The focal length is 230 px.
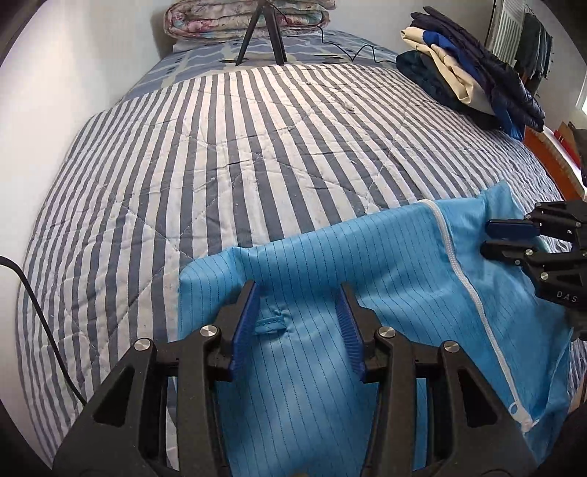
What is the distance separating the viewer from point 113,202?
0.166 metres

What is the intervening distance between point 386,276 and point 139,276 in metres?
0.159

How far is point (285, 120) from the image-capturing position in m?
0.234

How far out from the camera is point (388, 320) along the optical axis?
9.7 cm

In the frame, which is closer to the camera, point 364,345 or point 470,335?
point 364,345

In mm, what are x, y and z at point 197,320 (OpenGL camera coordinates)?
(-45, -41, -92)

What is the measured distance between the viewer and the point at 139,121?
0.822 ft

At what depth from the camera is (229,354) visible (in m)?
0.064

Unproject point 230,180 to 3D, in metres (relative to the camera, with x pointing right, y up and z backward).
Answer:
(-0.053, 0.043, -0.179)

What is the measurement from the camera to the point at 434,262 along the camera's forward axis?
0.374 feet

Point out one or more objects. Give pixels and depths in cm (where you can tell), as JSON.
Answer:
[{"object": "tripod", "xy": [274, 35]}, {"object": "striped bed", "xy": [256, 146], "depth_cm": 20.5}, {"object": "black cable", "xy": [49, 332]}, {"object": "bright blue pinstriped garment", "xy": [403, 275], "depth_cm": 11.2}, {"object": "white zipper", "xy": [462, 278], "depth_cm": 10.8}, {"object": "folded floral quilt", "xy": [220, 18]}]

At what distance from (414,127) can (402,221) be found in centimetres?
20.3

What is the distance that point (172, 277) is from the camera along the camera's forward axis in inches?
5.22

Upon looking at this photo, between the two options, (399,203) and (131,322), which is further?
(399,203)

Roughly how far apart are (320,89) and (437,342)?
0.339m

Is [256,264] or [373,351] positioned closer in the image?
[373,351]

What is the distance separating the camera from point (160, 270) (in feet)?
0.441

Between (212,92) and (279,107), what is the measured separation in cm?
13.3
